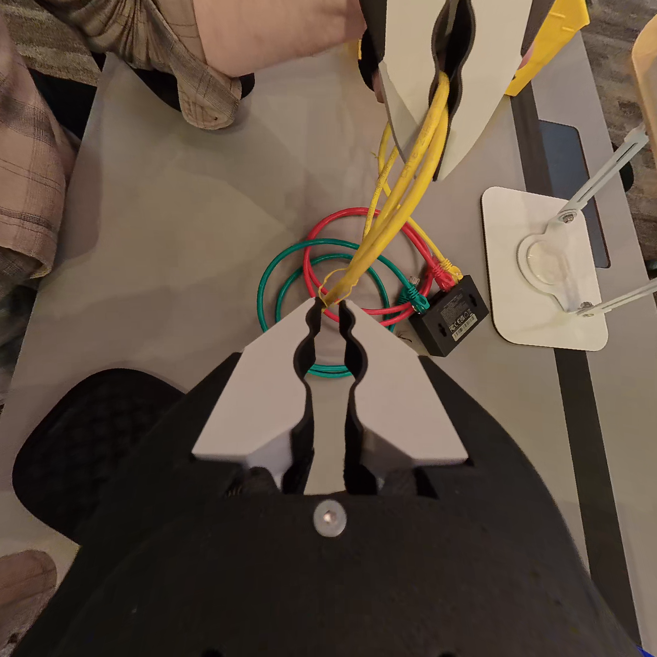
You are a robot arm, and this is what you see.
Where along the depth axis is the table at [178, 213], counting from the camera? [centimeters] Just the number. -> 30.8
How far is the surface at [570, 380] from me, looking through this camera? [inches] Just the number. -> 13.5
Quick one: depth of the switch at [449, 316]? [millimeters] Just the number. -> 300
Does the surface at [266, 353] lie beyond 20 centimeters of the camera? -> no
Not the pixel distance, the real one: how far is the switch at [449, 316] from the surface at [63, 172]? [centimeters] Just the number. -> 42.7
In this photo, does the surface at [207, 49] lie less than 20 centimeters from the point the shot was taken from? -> no
